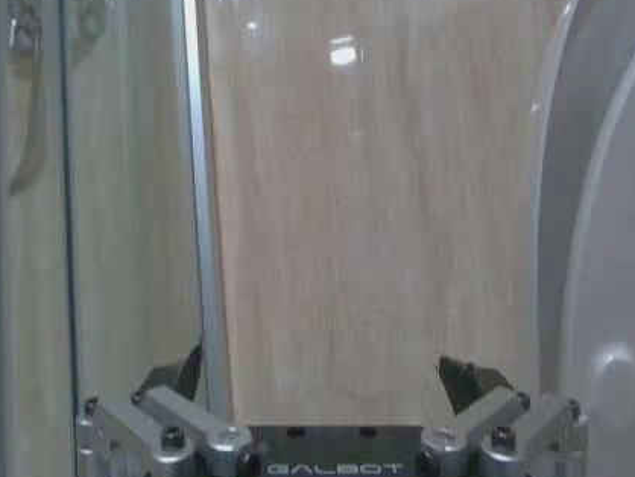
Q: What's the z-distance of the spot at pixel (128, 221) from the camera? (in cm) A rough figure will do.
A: 61
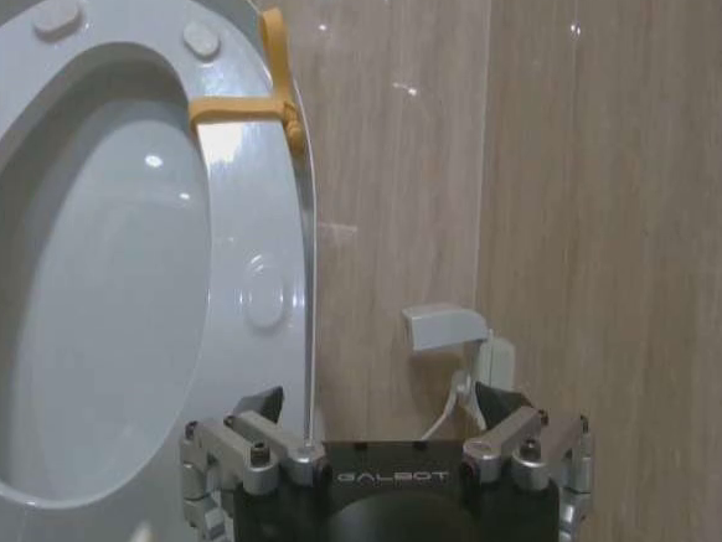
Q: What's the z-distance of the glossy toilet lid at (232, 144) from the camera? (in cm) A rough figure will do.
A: 36
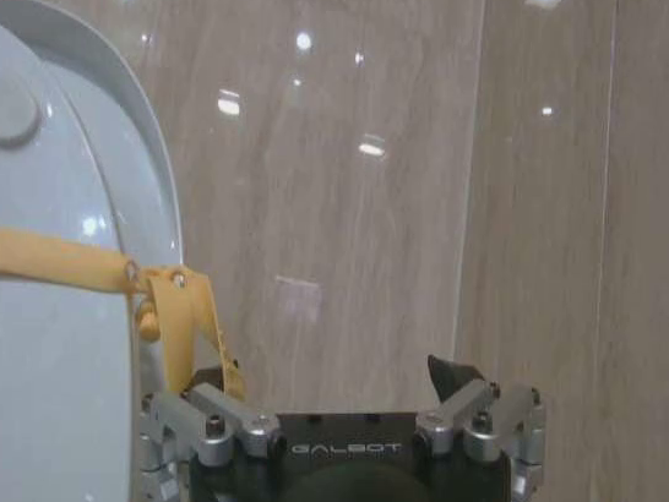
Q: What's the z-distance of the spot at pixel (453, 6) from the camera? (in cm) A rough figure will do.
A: 64
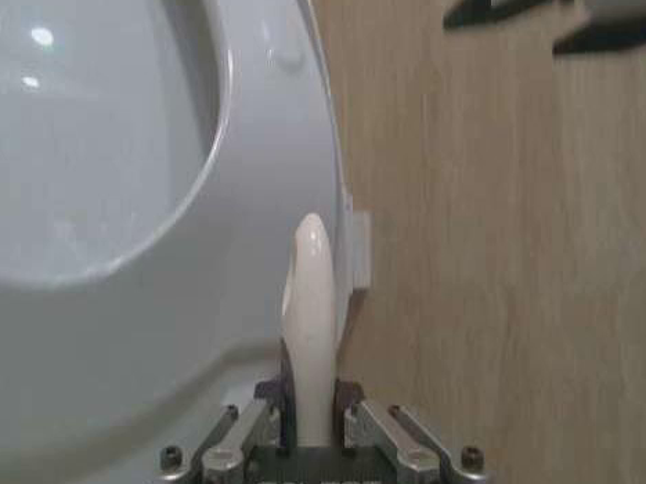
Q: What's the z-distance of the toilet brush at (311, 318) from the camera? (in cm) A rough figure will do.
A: 18
